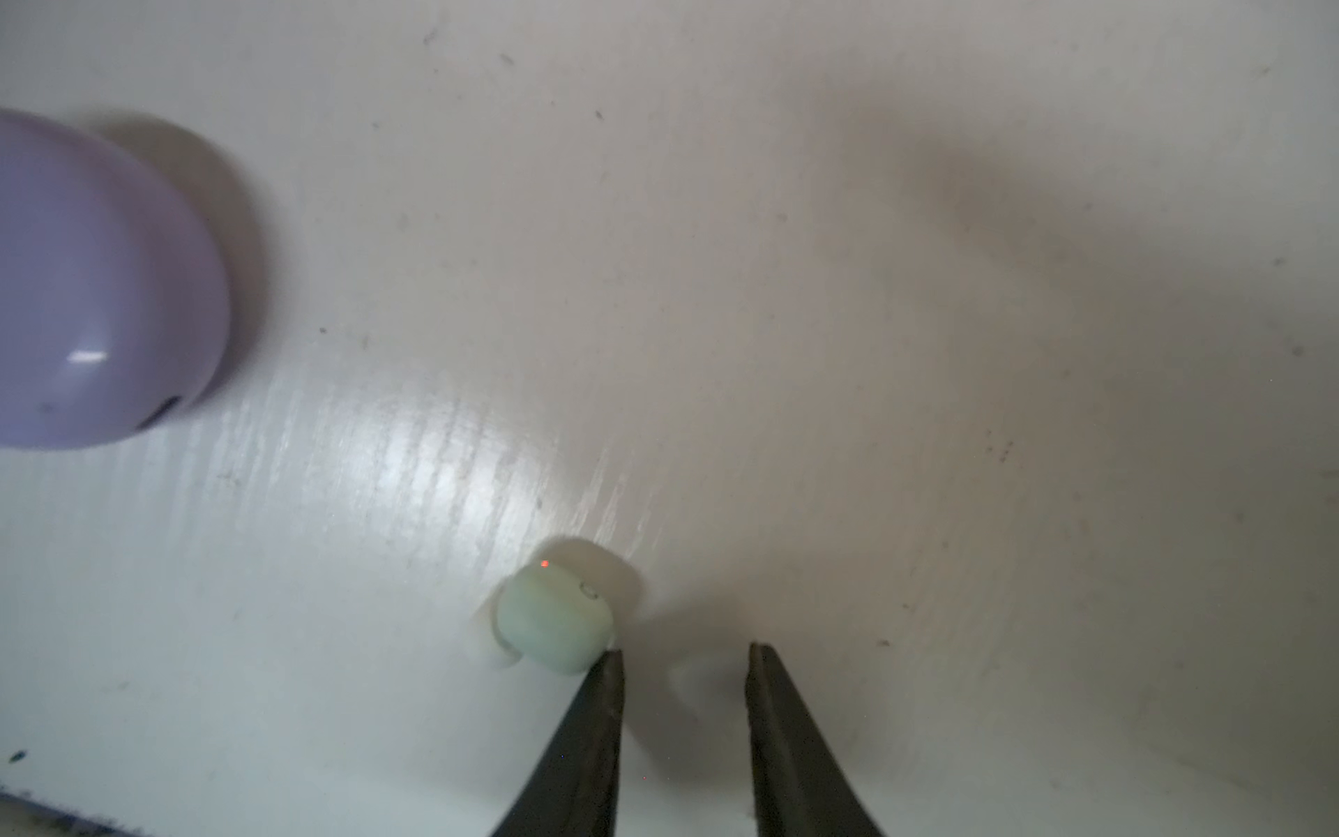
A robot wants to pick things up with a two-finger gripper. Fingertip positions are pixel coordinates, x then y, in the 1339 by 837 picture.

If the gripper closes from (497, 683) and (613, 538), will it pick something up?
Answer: Yes

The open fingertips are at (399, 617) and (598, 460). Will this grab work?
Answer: No

